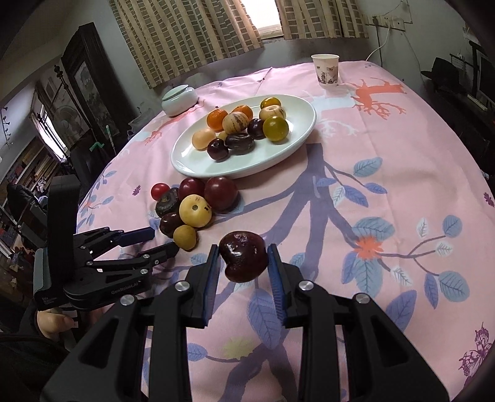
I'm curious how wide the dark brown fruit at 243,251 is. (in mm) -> 27
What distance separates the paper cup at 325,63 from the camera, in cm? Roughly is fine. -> 34
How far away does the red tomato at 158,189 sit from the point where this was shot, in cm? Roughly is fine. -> 27
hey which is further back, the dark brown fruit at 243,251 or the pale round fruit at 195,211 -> pale round fruit
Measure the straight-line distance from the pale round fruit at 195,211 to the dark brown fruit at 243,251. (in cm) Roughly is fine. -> 11
